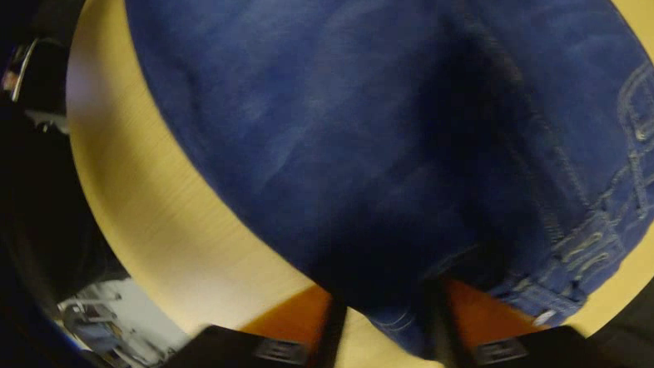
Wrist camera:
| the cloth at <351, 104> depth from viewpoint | 10.2 centimeters |
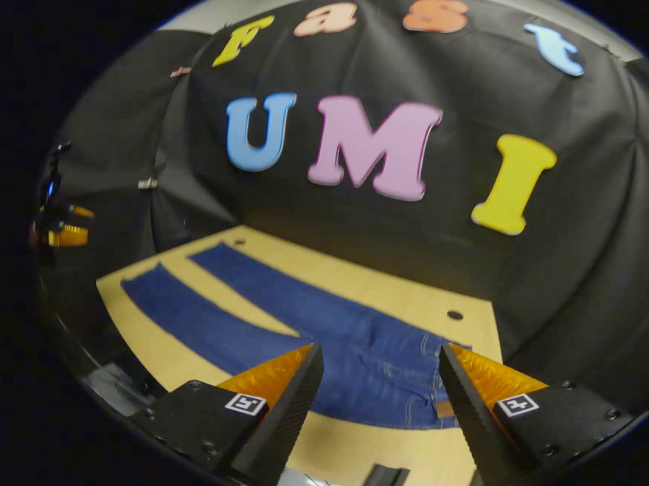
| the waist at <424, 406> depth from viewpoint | 25.9 centimeters |
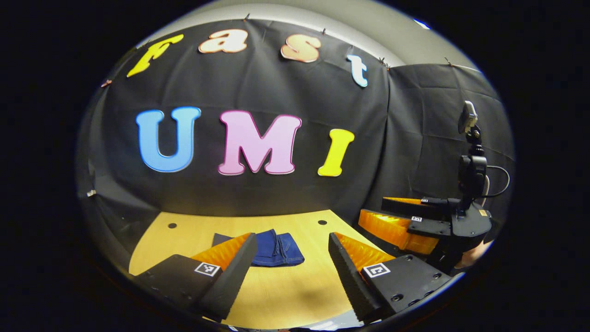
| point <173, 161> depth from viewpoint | 49.1 centimeters |
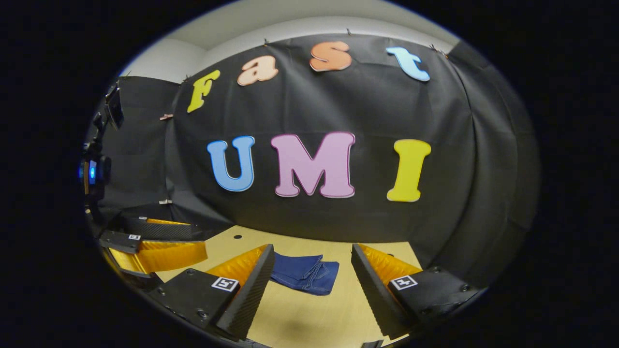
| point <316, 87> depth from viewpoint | 61.1 centimeters |
